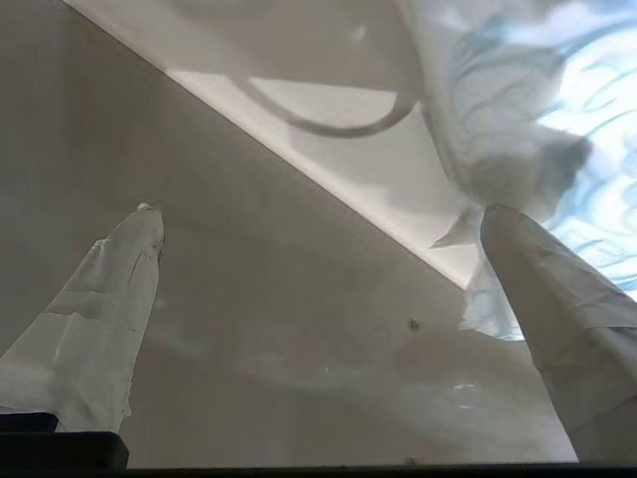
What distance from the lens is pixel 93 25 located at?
0.567 ft

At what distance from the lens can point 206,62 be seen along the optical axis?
0.182 metres

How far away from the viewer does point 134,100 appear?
0.184 meters

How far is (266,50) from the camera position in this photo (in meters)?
0.174

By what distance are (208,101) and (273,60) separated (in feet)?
0.128

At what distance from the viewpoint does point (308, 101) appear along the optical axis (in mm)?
189

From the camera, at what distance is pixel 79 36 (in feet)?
0.561

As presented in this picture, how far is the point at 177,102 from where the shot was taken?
19.4 centimetres

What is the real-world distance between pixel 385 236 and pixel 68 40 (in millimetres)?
176

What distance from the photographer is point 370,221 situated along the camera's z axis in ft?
0.787

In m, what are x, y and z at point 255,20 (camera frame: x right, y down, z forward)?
(-0.024, -0.084, 0.165)

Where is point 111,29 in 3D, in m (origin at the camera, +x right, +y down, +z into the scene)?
(-0.087, -0.088, 0.175)

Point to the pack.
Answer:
(610, 133)
